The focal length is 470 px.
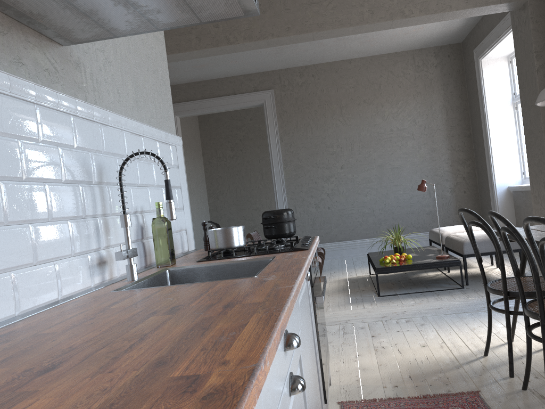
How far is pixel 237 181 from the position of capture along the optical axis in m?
10.5

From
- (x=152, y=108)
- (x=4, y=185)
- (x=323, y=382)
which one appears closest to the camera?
(x=4, y=185)

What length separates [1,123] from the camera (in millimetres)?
1256

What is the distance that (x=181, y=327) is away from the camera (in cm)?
91

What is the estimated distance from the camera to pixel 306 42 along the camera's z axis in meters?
6.79

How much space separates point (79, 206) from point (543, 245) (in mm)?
1665

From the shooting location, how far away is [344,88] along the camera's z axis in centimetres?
788

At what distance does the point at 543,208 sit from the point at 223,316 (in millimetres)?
4784

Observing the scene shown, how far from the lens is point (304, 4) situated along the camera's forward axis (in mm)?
4887

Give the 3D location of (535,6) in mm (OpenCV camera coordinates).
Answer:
(2401, -1959, 4671)

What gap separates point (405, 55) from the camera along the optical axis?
306 inches

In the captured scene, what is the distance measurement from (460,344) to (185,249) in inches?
74.8

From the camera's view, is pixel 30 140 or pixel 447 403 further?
pixel 447 403

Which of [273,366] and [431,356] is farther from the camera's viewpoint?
[431,356]

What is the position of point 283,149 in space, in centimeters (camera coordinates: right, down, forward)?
(-16, -93, 799)

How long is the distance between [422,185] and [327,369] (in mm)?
3130

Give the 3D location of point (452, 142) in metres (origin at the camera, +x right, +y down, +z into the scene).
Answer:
(2.61, -1.02, 7.73)

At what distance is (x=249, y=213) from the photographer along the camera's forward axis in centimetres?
1045

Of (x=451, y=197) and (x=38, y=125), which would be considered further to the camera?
(x=451, y=197)

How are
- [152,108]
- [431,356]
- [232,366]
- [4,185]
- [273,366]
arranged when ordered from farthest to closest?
1. [431,356]
2. [152,108]
3. [4,185]
4. [273,366]
5. [232,366]

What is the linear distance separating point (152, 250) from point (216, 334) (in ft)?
4.63

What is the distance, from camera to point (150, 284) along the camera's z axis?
175 centimetres

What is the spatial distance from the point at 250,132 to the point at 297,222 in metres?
3.23
